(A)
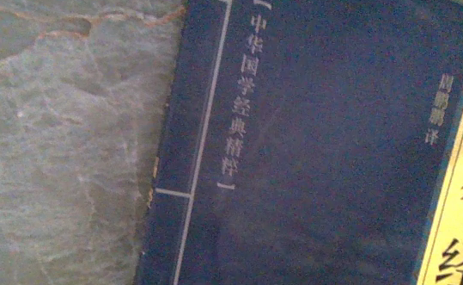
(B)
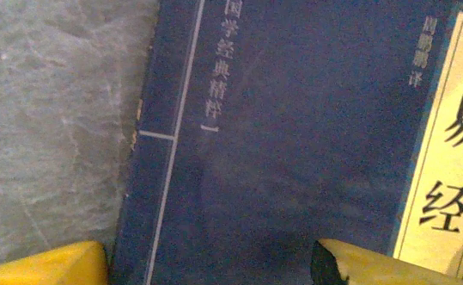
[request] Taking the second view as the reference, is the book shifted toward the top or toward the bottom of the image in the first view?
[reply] Toward the bottom
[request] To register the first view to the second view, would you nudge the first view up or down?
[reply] Up
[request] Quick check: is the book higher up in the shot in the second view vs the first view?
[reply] Yes
